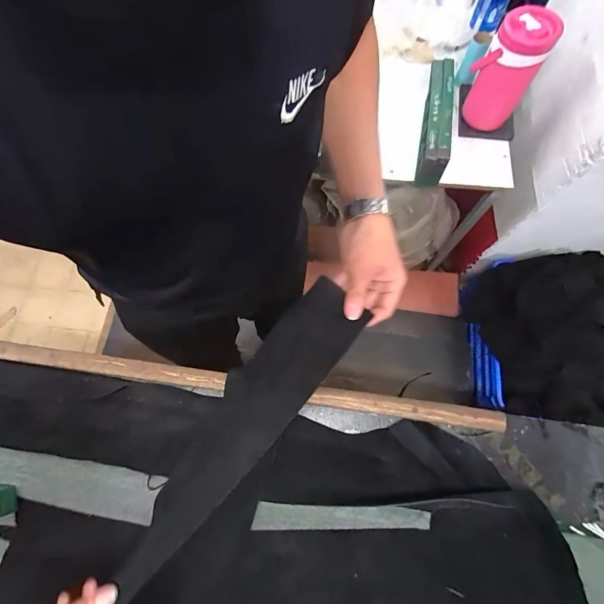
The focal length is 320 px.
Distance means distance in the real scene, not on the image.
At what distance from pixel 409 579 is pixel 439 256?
1.326m

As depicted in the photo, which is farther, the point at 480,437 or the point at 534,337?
the point at 534,337

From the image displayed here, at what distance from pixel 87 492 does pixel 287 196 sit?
474 mm

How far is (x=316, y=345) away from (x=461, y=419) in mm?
248

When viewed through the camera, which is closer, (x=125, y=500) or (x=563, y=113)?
(x=125, y=500)

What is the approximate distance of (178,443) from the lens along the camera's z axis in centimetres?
47.3

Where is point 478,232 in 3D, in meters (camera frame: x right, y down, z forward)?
(0.753, -0.297, 1.417)

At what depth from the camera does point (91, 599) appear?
30.1 cm

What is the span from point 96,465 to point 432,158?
99.6 centimetres

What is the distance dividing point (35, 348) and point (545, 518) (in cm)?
77.3

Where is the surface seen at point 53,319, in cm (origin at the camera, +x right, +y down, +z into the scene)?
(-127.6, 9.1, 162.5)

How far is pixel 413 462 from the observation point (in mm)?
452

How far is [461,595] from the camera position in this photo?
396 millimetres

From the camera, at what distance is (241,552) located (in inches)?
16.50

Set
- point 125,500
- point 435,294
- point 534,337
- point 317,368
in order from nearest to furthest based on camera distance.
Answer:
point 317,368 < point 125,500 < point 534,337 < point 435,294

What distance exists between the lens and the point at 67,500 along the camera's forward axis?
1.403 feet

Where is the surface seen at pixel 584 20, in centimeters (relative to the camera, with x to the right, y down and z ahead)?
(76.0, -75.7, 90.9)

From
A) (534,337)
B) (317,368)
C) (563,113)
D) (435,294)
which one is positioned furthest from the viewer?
(435,294)

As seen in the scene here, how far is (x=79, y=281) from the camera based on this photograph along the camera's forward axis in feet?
5.445

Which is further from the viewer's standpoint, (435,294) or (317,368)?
(435,294)

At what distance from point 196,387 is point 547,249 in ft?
4.611

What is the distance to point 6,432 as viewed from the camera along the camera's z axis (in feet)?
1.620

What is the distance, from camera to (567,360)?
1.109 m
